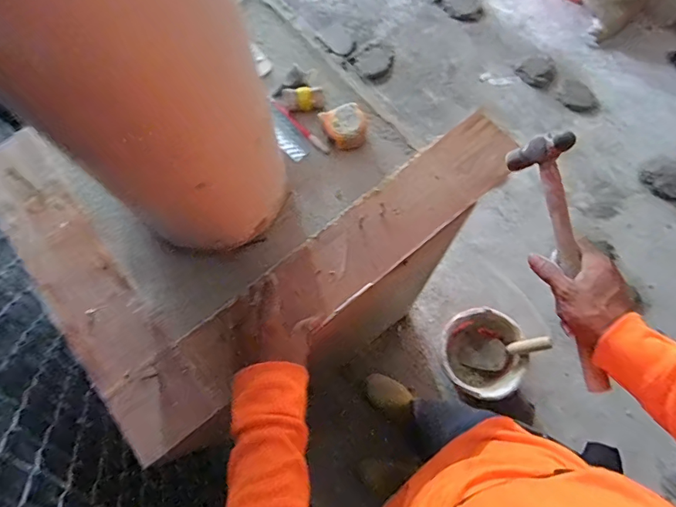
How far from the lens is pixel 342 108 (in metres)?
0.654

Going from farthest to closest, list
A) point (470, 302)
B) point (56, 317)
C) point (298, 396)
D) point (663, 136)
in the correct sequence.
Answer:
point (663, 136)
point (470, 302)
point (56, 317)
point (298, 396)

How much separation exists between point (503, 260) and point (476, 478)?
3.413 ft

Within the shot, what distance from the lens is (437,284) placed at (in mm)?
1409

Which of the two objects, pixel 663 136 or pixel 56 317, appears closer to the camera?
pixel 56 317

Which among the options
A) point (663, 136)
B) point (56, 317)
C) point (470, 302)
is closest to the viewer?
point (56, 317)

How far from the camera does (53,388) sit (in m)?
0.725

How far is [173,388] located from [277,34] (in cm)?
58.0

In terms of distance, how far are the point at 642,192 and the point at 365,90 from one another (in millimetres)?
1013

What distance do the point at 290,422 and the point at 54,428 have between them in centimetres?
44.3

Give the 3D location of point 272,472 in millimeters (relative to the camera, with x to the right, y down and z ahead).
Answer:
(-59, 197, 398)

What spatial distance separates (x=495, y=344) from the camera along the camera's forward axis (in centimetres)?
124.2

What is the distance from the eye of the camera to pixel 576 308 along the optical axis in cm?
47.6

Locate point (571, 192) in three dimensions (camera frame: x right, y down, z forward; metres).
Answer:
(0.787, -0.206, 1.486)

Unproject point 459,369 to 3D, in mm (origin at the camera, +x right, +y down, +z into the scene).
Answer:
(342, 325, 1239)

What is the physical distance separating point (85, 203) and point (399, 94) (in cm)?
128.3

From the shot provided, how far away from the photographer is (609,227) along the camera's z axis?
58.89 inches

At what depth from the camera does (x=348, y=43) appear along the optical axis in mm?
1701

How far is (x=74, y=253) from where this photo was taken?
622 mm

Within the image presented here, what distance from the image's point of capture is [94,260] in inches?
24.27

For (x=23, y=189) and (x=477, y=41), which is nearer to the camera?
(x=23, y=189)

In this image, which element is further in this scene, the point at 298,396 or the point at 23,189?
the point at 23,189

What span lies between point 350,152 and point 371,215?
108mm
